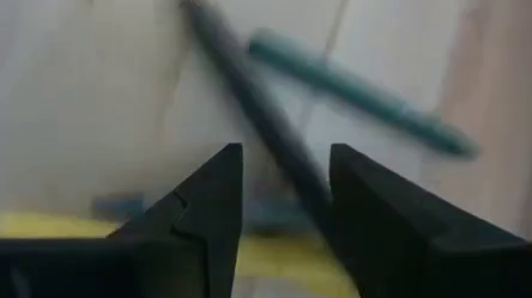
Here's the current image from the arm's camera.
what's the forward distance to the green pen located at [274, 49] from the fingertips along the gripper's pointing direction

2.9 centimetres from the fingertips.

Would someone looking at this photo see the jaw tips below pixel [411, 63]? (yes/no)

Yes.

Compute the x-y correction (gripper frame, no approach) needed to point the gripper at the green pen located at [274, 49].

It's 0.3 centimetres left and 2.4 centimetres up.

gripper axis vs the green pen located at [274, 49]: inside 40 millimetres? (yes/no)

Yes

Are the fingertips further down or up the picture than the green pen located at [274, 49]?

In the picture, the fingertips appear further down.

